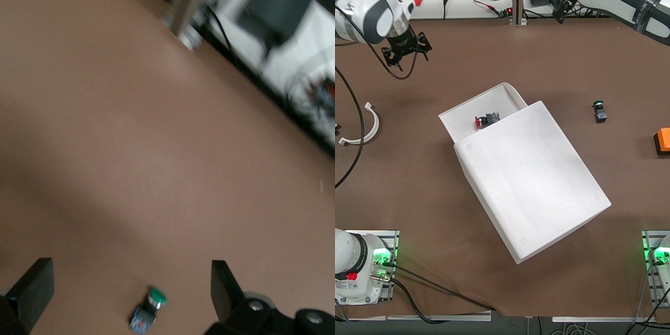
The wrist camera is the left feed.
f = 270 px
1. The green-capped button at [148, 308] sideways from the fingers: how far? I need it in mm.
7 millimeters right
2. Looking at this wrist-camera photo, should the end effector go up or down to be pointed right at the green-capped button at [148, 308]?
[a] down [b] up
[a] down
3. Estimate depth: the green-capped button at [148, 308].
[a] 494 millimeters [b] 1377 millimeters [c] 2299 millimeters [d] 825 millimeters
[a] 494 millimeters
